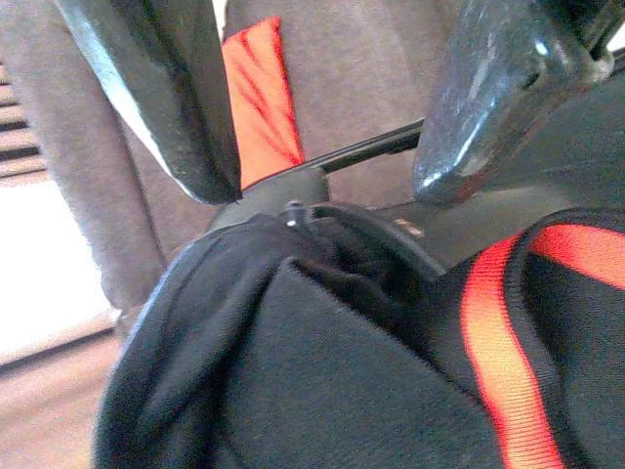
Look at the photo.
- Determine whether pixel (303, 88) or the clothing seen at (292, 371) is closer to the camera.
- the clothing seen at (292, 371)
